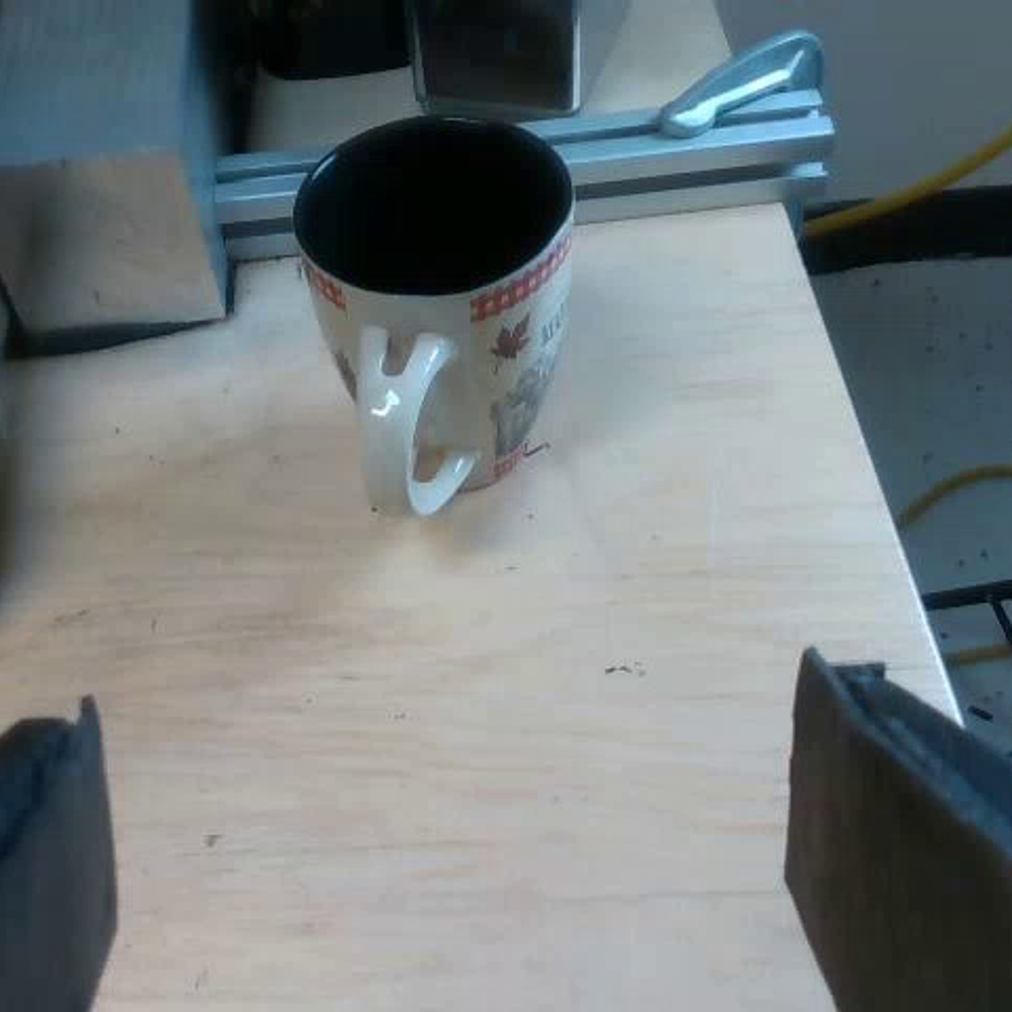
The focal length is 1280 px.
length (the mug at pixel <437, 317>): 11.6 centimeters.
the mug at pixel <437, 317> span across: 7.6 centimeters.
the bench at pixel <572, 635>/the rail at pixel <656, 159> farther from lens: The rail.
